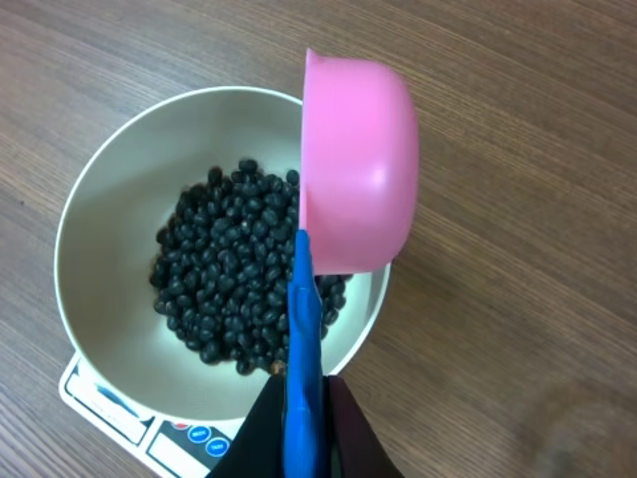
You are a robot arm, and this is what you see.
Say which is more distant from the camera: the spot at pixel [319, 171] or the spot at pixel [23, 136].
spot at pixel [23, 136]
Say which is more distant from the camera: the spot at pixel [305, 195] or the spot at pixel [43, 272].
spot at pixel [43, 272]
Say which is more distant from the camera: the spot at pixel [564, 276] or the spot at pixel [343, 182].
spot at pixel [564, 276]
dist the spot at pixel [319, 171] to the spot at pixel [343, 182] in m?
0.008
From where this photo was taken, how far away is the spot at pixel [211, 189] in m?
0.274
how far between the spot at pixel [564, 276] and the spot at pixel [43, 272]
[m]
0.375
